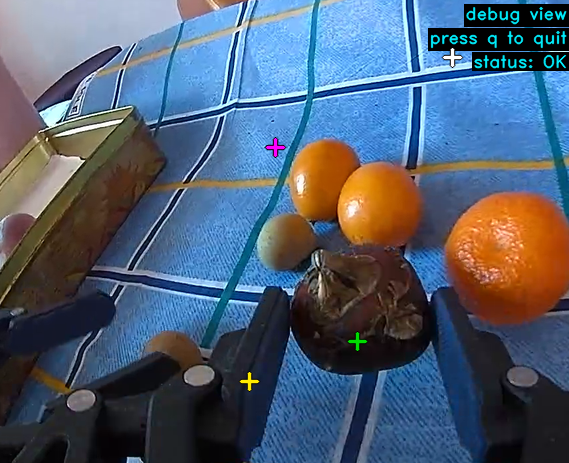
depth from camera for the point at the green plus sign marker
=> Approx. 4.3 inches.
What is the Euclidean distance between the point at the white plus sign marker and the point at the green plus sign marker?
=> Approx. 8.0 inches.
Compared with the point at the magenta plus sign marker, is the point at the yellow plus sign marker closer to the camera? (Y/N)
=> Y.
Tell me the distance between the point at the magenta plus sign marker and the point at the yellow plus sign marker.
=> Approx. 7.9 inches.
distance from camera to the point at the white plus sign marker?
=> Approx. 8.9 inches.
